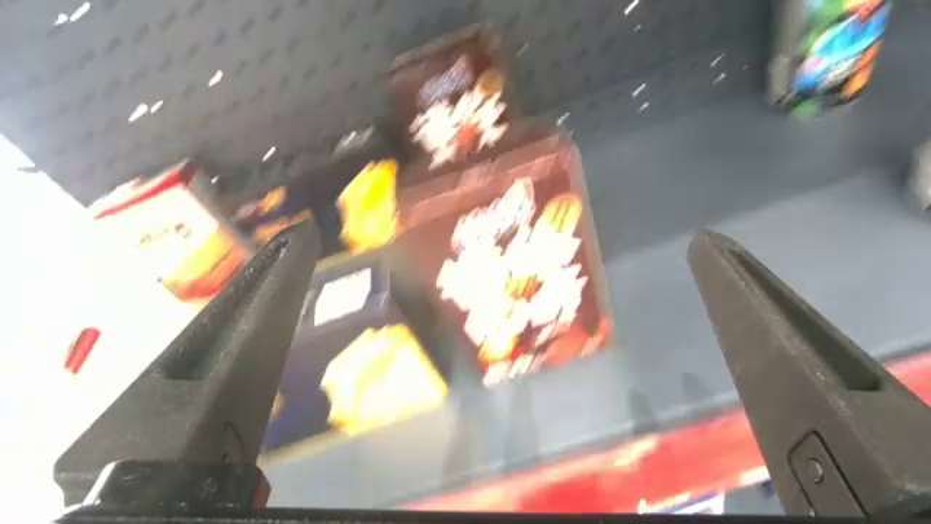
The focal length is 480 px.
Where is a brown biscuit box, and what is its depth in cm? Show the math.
Location: (499, 240)
Opposite edges: (423, 277), (592, 228)
Apparent size = sqrt((592 - 423)**2 + (277 - 228)**2) = 176 px
Actual size ~ 9.1 cm
Distance from the camera = focal length * actual size / apparent size = 480 * 9.1 / 176 = 24.8 cm
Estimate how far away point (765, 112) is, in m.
0.432
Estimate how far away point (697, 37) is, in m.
0.429
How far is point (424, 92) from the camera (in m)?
0.379
